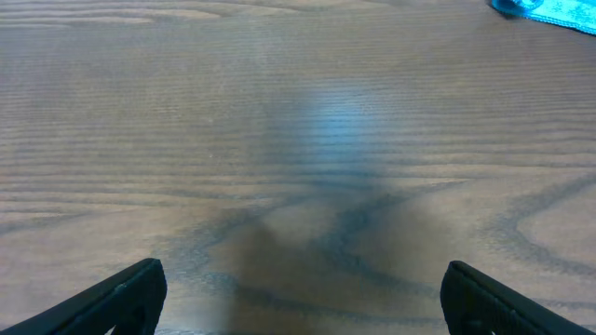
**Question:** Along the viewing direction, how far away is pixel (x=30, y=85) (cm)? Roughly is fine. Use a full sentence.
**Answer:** The camera is separated from pixel (x=30, y=85) by 24 centimeters.

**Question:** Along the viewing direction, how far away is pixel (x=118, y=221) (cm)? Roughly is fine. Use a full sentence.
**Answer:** The camera is separated from pixel (x=118, y=221) by 19 centimeters.

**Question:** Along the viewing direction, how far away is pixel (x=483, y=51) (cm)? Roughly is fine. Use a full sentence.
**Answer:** The camera is separated from pixel (x=483, y=51) by 26 centimeters.

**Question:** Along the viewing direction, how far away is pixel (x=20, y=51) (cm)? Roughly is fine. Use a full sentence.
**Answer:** The camera is separated from pixel (x=20, y=51) by 26 centimeters.

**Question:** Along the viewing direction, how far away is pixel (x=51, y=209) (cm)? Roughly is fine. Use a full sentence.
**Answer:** The camera is separated from pixel (x=51, y=209) by 20 centimeters.

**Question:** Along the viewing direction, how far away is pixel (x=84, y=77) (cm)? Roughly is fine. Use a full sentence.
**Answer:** The camera is separated from pixel (x=84, y=77) by 25 centimeters.

